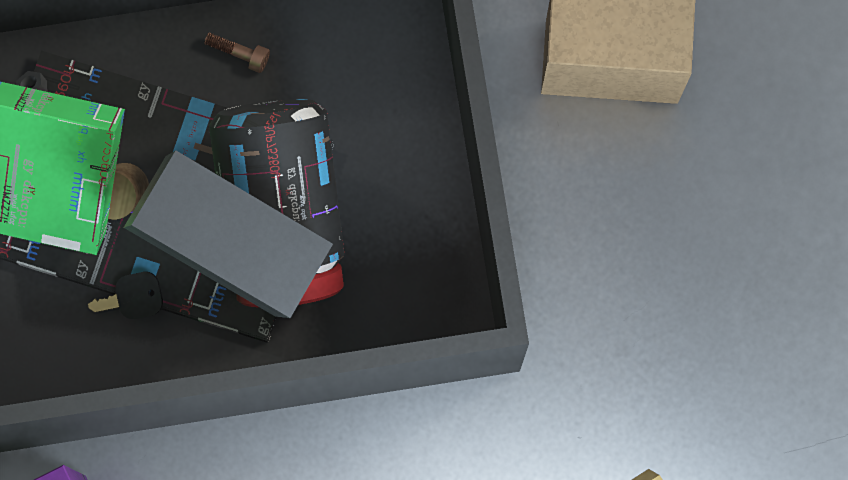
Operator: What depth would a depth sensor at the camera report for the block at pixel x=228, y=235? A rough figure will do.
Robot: Around 1.1 m
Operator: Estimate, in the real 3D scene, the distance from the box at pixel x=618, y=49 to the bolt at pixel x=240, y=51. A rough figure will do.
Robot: Around 0.2 m
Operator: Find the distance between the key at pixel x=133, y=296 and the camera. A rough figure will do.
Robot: Around 1.3 m
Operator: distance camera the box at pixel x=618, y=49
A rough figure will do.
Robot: Around 1.2 m
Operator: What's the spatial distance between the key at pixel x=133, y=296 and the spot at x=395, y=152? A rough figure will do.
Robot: Around 0.2 m
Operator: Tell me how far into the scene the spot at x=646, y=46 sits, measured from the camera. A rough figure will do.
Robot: Around 1.2 m
